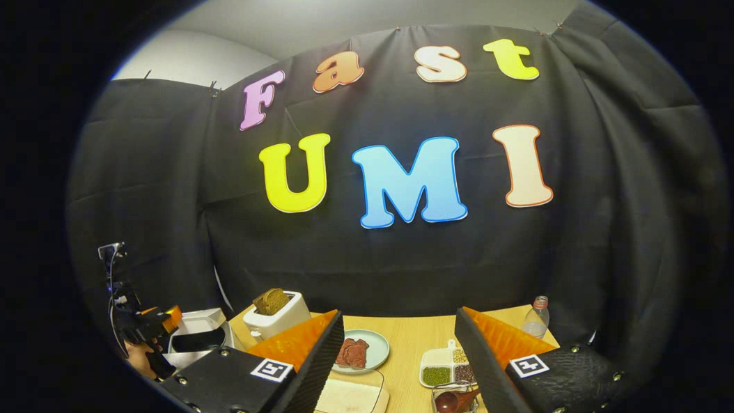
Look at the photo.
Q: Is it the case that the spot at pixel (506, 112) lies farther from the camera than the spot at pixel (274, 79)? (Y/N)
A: N
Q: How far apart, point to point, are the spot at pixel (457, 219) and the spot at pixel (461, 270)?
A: Somewhere around 197 millimeters.
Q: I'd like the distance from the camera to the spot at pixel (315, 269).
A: It's roughly 809 millimeters from the lens.
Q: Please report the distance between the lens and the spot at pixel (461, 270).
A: It's 658 millimeters away.
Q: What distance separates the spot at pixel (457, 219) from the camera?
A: Around 661 millimeters.
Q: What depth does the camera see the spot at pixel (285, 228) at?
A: That's 832 millimeters.
